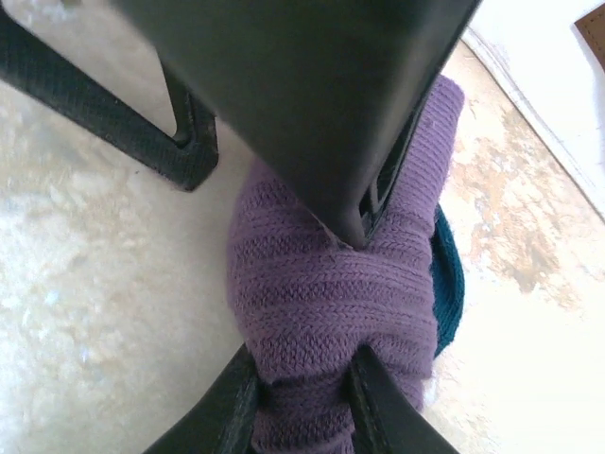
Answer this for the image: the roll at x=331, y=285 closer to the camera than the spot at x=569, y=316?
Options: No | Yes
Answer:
Yes
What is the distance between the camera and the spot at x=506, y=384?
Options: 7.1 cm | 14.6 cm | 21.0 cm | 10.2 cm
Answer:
14.6 cm
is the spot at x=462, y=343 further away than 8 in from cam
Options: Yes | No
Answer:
No
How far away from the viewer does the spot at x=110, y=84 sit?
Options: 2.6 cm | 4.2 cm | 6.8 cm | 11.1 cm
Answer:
11.1 cm
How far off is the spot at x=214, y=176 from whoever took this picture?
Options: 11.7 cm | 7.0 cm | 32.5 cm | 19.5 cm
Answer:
11.7 cm
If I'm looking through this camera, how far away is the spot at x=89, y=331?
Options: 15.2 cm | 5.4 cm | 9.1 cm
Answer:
9.1 cm
